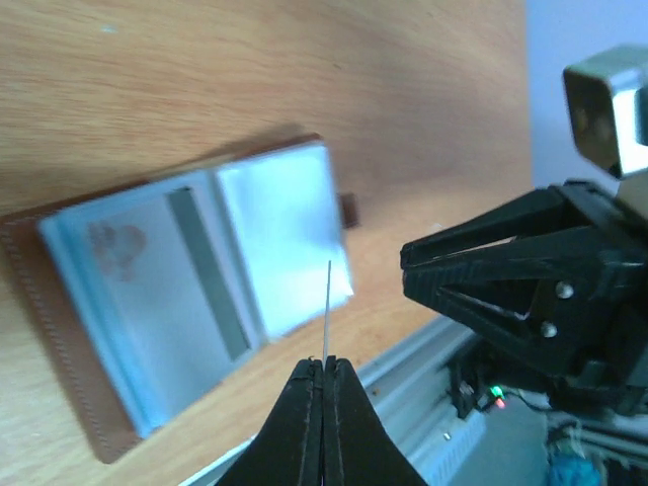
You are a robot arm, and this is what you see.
Question: Which is closer to the camera if you compare point (136, 375) and point (253, 62)?
Answer: point (136, 375)

Question: Which is closer to the camera if you compare point (244, 32) and point (370, 109)?
Answer: point (244, 32)

Question: Which is closer to the camera if you compare point (511, 266) and point (334, 119)?
Answer: point (511, 266)

Question: Estimate the distance from the camera to point (183, 179). (Unit: centimetres)
Answer: 17.2

